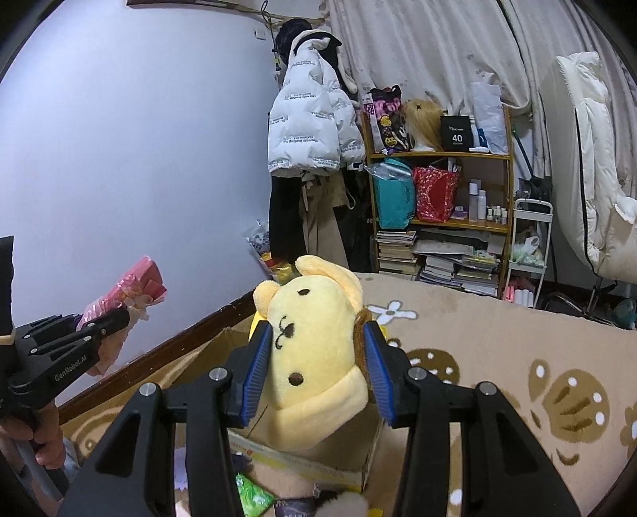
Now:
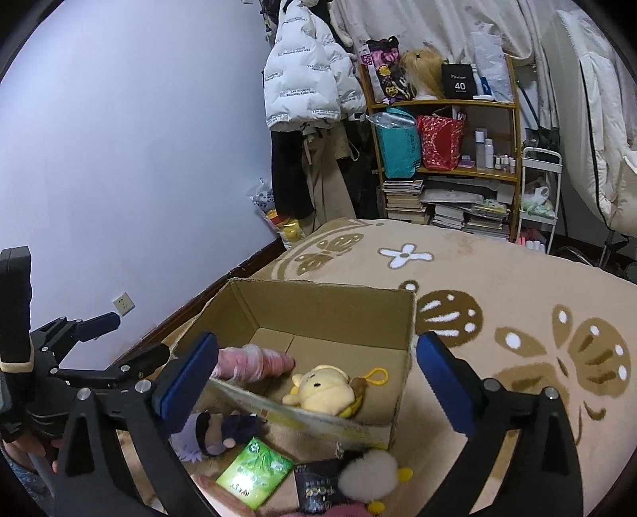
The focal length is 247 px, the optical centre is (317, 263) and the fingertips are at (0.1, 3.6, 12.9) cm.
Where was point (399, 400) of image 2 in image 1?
[371, 451]
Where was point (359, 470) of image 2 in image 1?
[333, 509]
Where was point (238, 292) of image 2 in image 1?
[231, 342]
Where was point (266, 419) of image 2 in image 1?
[251, 458]
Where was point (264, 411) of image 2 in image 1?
[250, 451]
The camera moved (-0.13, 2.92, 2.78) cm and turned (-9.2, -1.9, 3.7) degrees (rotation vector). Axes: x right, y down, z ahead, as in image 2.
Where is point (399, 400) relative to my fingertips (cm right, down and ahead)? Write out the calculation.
Match in image 1: (371, 451)
Lens distortion: too large to triangulate
Estimated depth: about 15.2 cm
Right of the camera: about 6.0 cm
Down from the camera: about 10.0 cm
Offset = (right, down, depth) - fingertips = (6.0, 10.0, 15.2) - (0.1, 3.6, 12.9) = (5.9, 6.4, 2.3) cm
Between the fingers? no
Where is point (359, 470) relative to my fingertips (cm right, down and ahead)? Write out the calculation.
Match in image 1: (333, 509)
Lens distortion: too large to triangulate
Estimated depth: about 16.2 cm
Right of the camera: about 3.8 cm
Down from the camera: about 18.9 cm
Offset = (right, down, depth) - fingertips = (3.8, 18.9, 16.2) - (0.1, 3.6, 12.9) = (3.7, 15.3, 3.3) cm
Between the fingers? no
